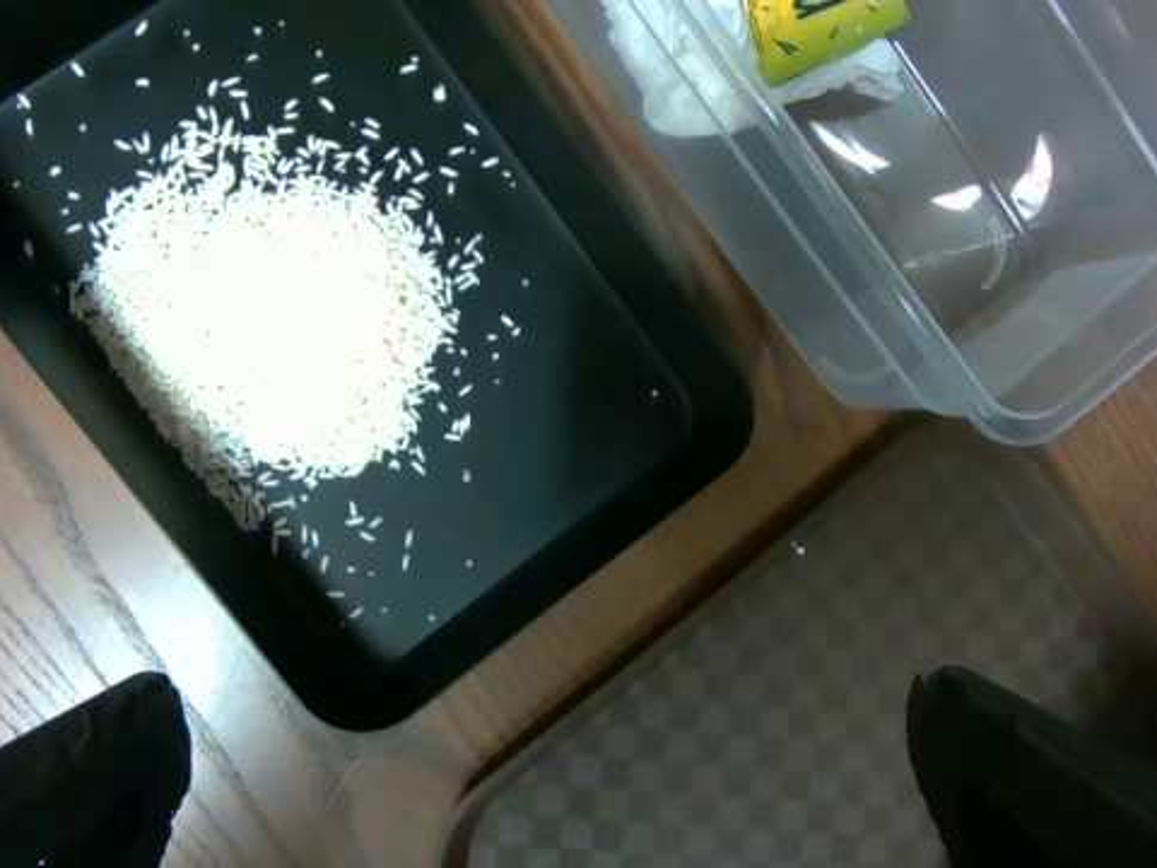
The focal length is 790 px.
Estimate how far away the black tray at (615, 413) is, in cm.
28.7
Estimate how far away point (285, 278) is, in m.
0.29
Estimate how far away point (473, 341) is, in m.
0.30
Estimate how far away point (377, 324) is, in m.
0.29
